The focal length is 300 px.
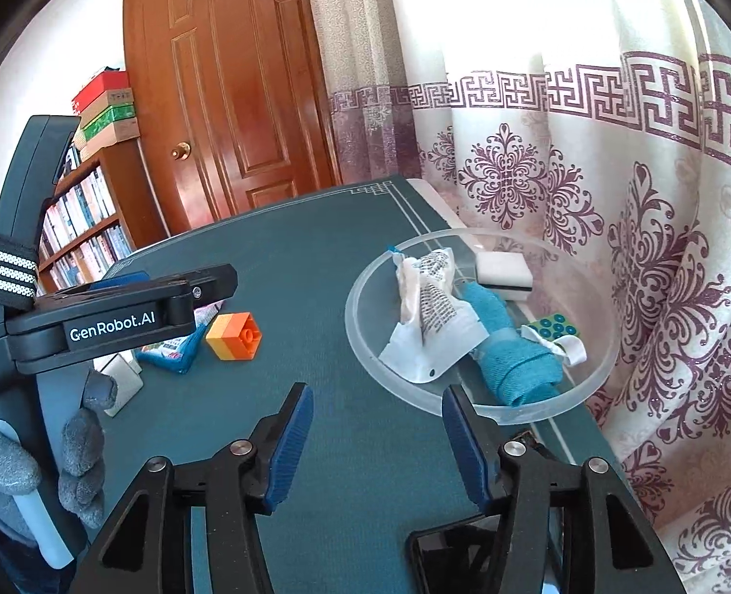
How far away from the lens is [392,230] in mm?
411

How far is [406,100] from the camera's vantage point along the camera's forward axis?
555 mm

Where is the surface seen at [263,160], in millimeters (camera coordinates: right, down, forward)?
(-382, -512, 993)

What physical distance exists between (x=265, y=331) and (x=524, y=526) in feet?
0.92

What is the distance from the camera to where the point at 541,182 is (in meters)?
0.32

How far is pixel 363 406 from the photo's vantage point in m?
0.20

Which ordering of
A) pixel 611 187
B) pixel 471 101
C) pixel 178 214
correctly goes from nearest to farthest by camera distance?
pixel 611 187, pixel 471 101, pixel 178 214

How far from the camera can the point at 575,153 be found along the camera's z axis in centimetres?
19.3

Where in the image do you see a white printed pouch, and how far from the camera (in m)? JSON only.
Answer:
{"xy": [434, 312], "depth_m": 0.207}

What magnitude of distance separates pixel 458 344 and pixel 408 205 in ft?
1.11

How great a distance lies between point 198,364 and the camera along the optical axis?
26.5cm

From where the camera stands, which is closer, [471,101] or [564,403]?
[564,403]

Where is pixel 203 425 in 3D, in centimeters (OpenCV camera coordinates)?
(-13.5, 10.4, 20.6)

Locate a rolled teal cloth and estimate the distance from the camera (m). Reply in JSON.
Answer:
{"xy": [512, 361], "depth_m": 0.156}

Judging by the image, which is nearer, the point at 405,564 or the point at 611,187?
the point at 405,564

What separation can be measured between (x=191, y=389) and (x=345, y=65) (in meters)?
0.66

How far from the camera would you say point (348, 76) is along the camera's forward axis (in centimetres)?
52.3

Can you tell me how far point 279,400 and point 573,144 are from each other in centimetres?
33.0

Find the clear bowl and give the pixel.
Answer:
(370, 351)

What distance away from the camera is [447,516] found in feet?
0.43

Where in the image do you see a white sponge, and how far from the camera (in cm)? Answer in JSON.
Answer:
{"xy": [505, 271], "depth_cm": 25.0}
